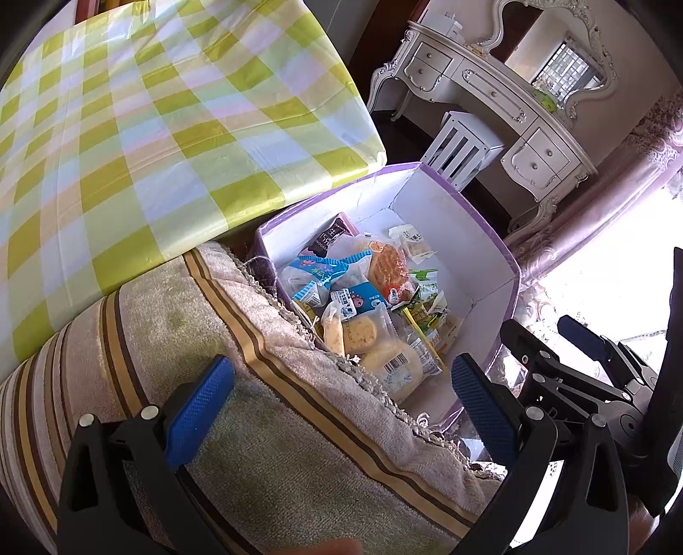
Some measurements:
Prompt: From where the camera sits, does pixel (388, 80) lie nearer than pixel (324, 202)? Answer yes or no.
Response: no

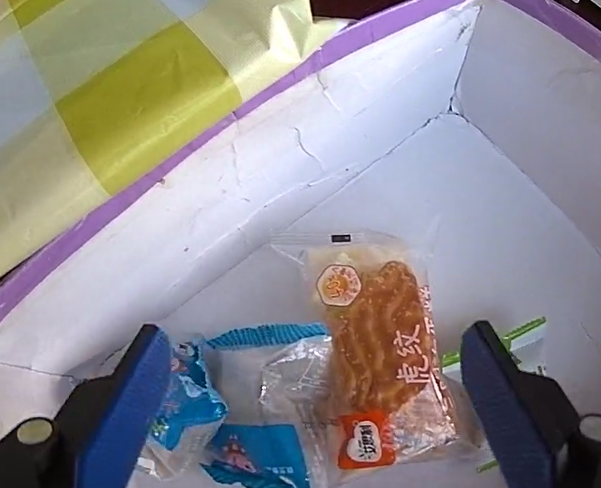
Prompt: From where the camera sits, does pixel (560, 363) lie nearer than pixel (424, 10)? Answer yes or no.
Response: no

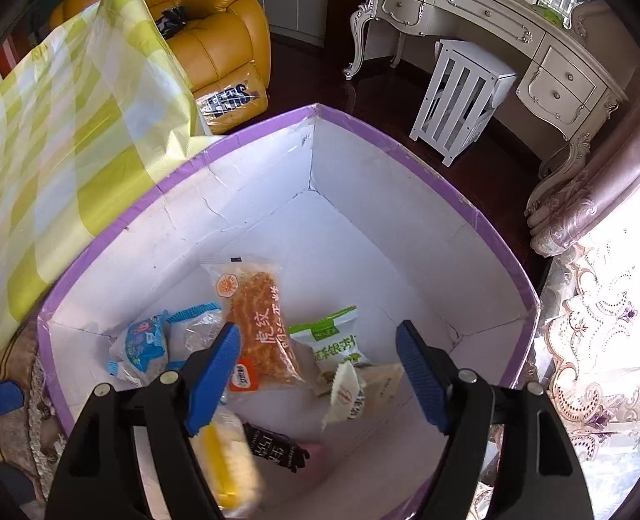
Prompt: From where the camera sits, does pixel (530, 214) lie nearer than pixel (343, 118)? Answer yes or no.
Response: no

